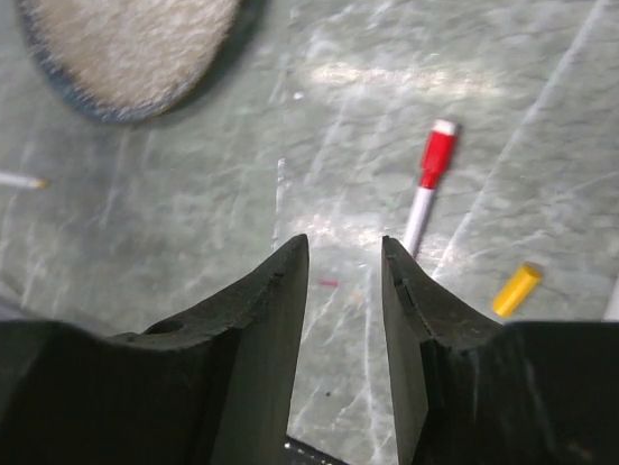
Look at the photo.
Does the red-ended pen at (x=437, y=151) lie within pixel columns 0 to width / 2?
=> no
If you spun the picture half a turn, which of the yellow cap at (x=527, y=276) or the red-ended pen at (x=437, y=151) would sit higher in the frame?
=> the yellow cap
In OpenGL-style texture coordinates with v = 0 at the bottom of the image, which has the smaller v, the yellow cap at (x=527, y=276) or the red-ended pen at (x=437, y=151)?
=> the yellow cap
